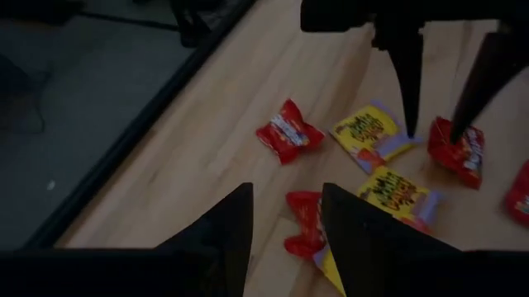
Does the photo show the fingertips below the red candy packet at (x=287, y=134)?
Yes.
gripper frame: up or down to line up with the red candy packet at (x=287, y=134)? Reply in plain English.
In gripper coordinates, pointing straight at the red candy packet at (x=287, y=134) requires the gripper to move down.
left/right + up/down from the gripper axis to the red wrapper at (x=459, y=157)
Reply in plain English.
In the tool frame, pointing the fingers straight at the red wrapper at (x=459, y=157) calls for a shift of 19.1 centimeters right and 4.5 centimeters down.
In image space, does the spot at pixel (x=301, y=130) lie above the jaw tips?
Yes.
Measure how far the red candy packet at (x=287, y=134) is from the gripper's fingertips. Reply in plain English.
Distance from the claw tips to the red candy packet at (x=287, y=134) is estimated at 23.9 centimeters.
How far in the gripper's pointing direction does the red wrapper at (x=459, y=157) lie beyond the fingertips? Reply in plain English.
Counting only the direction the gripper points, the red wrapper at (x=459, y=157) is ahead of the jaw tips by 16.2 centimeters.
